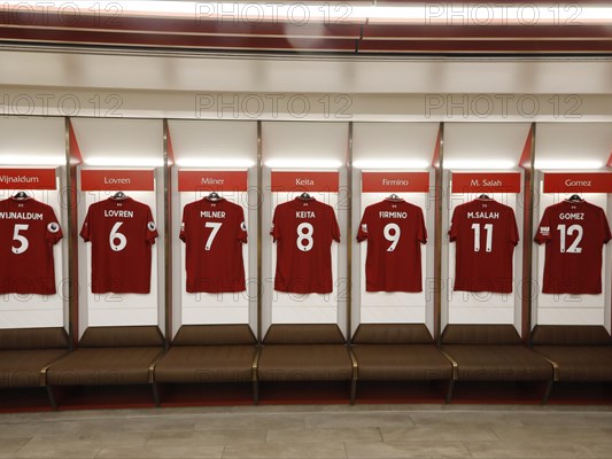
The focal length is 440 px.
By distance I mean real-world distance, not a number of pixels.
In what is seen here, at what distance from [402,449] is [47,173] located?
144 inches

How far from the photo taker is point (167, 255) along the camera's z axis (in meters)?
3.99

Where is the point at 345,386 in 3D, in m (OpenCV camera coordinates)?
(0.34, 1.36, 3.80)

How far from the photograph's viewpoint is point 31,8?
80.7 inches

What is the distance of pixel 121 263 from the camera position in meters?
3.99

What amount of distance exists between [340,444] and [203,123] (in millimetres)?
2873

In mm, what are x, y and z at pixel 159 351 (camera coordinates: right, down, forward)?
(-1274, 1061, 3808)

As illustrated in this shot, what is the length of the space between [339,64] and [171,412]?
289 cm

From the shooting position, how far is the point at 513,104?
143 inches

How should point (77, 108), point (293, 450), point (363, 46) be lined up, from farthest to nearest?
point (77, 108) → point (293, 450) → point (363, 46)

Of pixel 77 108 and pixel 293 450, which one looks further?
pixel 77 108

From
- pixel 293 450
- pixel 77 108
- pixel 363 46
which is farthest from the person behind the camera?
pixel 77 108

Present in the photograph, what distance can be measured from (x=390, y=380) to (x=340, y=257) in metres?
1.16

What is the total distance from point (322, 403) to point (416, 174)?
217 cm

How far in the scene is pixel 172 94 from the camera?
3.44 metres

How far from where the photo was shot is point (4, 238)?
12.7 feet

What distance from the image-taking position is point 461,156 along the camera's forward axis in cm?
413

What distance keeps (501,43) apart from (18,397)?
14.3 feet

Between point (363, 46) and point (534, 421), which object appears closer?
point (363, 46)

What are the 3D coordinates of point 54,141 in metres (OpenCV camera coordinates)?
(-2.25, -0.79, 3.94)

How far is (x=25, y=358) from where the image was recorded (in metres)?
3.57

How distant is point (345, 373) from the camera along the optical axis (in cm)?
342

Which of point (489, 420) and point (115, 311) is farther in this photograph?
point (115, 311)
